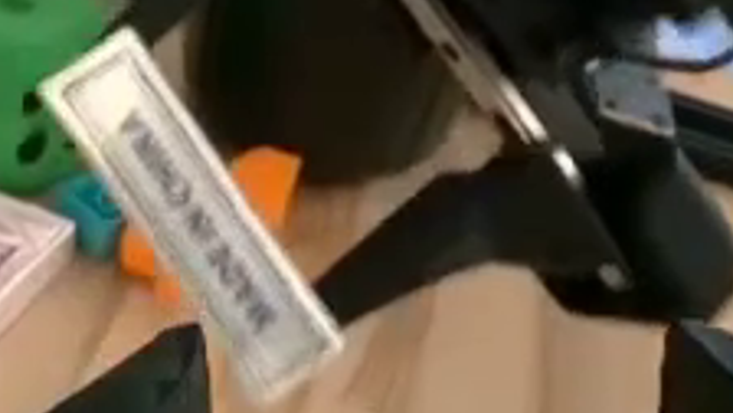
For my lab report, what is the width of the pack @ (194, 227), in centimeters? Approximately 1.8 cm.
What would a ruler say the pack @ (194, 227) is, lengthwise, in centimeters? Looks like 6.5 cm.
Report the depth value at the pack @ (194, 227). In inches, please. Approximately 7.0 in.
